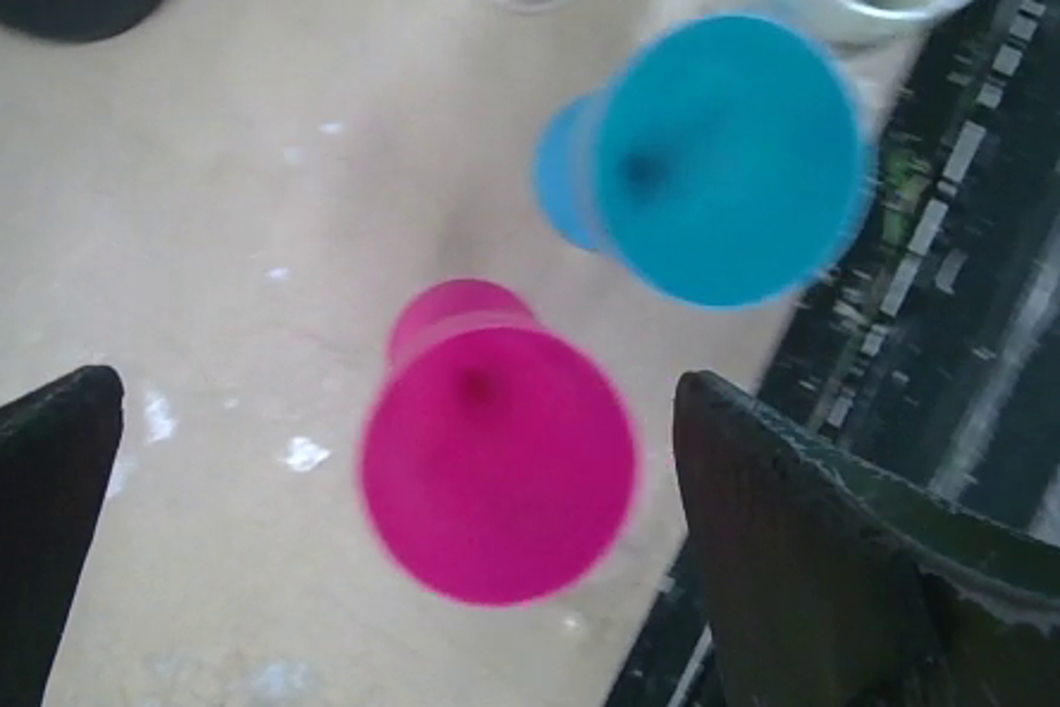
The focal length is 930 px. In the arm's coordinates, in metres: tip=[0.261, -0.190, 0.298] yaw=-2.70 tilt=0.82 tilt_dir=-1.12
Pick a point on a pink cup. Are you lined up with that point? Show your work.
Pink cup: at (497, 443)
Going straight down, the gripper lands at: (429, 284)
Offset right in the picture ≈ 0.028 m
Offset up in the picture ≈ -0.055 m
Picture right, in the arm's axes = (cos(yaw), sin(yaw)) = (cos(-2.70), sin(-2.70)) = (-0.904, -0.427)
Picture up, in the arm's axes = (-sin(yaw), cos(yaw)) = (0.427, -0.904)
Move = offset right × picture right + offset up × picture up = 0.028 × (-0.904, -0.427) + (-0.055) × (0.427, -0.904) = (-0.049, 0.038) m
Goal = tip + move = (0.261, -0.190) + (-0.049, 0.038) = (0.212, -0.152) m
Distance to move = √((-0.049)² + 0.038²) = 0.062 m
Lined up (within 0.02 m)? 0.062 ≥ 0.02, so no
